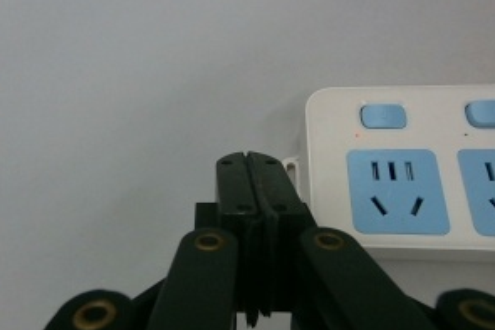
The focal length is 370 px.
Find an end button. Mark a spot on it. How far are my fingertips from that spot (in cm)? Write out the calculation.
Where the fingertips would meet: at (247, 181), depth ≈ 11.4 cm
End button: at (383, 116), depth ≈ 15.6 cm
Forward = object depth − fingertip depth = 15.6 − 11.4 = 4.2 cm
Right of the fingertips ≈ 6.2 cm
Down from the fingertips ≈ -2.5 cm
Straight-line distance = √(forward² + right² + down²) = √(4.2² + 6.2² + (-2.5)²) = 7.9 cm
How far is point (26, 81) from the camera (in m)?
0.221
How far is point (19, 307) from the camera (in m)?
0.166
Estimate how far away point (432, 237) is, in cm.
13.4
